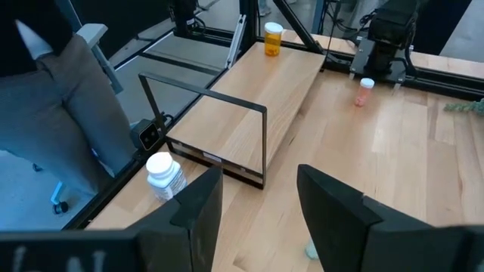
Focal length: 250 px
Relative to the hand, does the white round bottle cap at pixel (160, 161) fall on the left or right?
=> Left
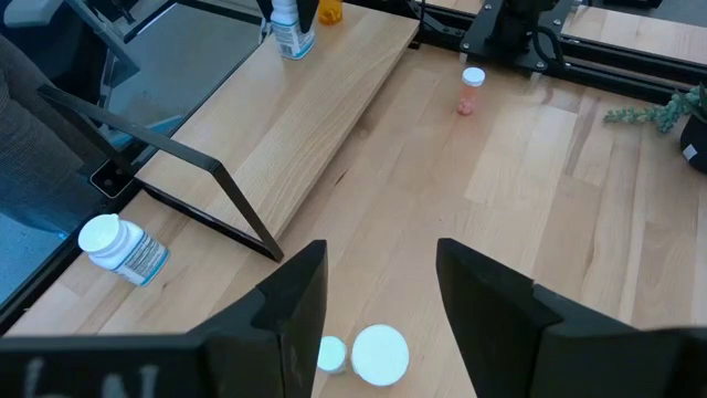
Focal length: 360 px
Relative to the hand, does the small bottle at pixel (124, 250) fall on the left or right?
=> Left
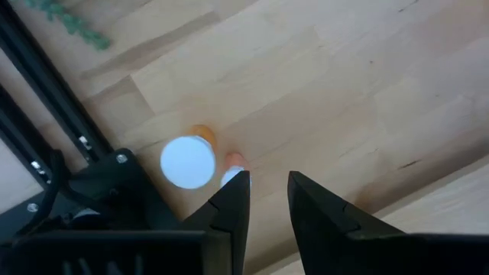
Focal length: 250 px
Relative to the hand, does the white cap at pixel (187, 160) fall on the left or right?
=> Left
